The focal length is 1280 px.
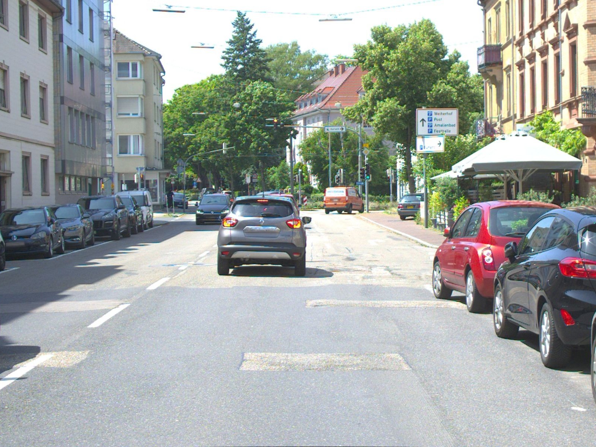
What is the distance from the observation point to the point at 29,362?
39.1 feet

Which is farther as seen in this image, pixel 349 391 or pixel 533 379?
pixel 533 379

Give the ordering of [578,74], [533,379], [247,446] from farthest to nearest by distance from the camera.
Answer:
[578,74], [533,379], [247,446]

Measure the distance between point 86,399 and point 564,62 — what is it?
39403mm

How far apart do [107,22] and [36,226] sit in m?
33.7

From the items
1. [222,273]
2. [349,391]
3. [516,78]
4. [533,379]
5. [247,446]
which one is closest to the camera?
[247,446]

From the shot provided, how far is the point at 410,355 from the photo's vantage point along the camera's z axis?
1259cm

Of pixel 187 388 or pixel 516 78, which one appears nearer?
pixel 187 388

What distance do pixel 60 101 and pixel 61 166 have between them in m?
2.82

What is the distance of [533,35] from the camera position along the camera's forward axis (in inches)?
2096

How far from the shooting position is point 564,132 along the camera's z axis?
44951mm

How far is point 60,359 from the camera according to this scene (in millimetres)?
12087

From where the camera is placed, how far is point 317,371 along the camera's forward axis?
11376 mm

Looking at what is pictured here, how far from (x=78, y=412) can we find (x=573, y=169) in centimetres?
3639

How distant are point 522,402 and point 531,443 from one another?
1.56m

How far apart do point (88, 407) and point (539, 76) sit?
44947 mm

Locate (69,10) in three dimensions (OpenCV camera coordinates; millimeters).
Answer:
(-10191, -9403, 56905)

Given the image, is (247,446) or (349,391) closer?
(247,446)

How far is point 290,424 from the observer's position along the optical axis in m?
8.72

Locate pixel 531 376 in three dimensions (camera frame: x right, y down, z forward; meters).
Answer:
(2.02, 1.32, 11.02)

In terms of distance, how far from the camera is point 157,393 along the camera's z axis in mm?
9968

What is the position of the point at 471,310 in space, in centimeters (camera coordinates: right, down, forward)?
(238, 119, 1753)

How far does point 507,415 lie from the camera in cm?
904
